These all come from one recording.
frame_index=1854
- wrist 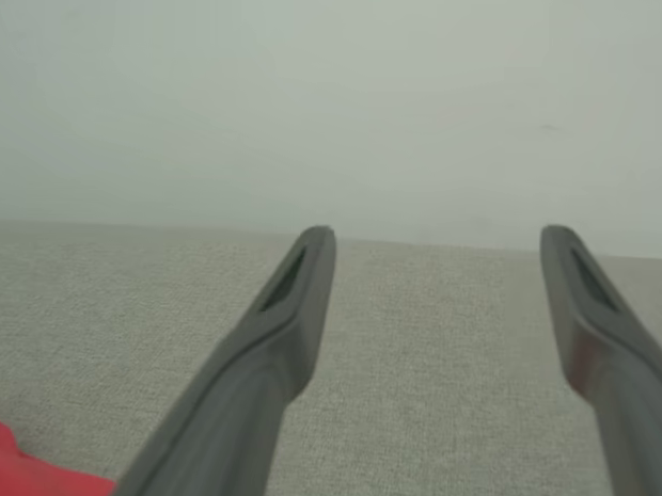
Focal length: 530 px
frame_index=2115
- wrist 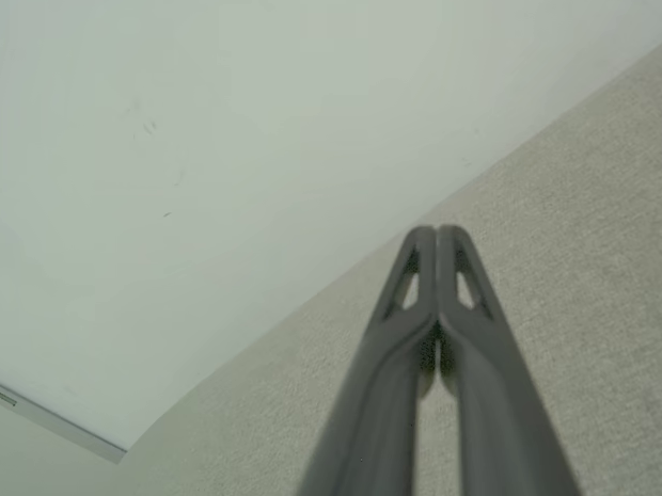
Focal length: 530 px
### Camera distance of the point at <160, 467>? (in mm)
586 mm

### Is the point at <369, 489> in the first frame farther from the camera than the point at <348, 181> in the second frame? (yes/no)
no

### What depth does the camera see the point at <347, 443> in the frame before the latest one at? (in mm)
285 mm

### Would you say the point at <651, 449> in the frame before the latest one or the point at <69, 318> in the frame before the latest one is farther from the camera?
the point at <69, 318> in the frame before the latest one

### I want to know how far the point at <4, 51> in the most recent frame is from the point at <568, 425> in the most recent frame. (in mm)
759 mm

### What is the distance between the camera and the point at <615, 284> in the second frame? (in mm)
235 mm

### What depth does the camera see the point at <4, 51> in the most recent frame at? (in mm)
695 mm

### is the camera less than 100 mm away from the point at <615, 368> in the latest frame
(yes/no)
no

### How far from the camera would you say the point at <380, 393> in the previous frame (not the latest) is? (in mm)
315 mm

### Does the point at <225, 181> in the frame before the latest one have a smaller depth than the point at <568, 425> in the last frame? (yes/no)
no

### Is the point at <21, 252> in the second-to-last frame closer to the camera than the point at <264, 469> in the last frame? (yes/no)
no

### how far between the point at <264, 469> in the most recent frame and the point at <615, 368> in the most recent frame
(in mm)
273 mm

